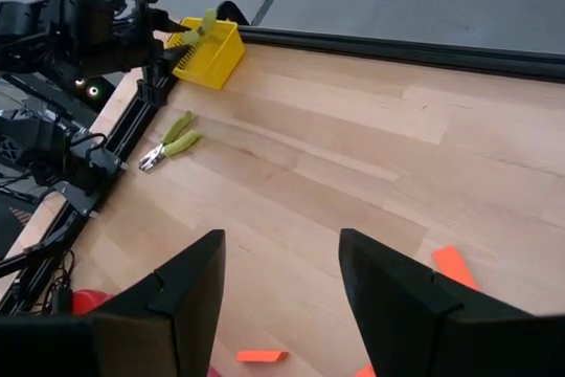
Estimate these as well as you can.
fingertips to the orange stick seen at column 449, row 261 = 0.287 metres
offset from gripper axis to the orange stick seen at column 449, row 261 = right by 0.179 metres, then down by 0.125 metres
